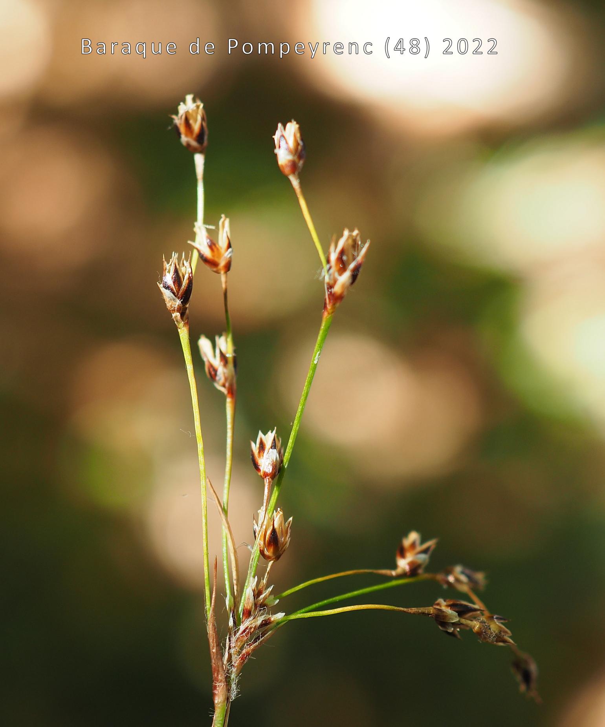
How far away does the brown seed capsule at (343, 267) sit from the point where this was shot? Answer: I'd estimate 0.039 meters.
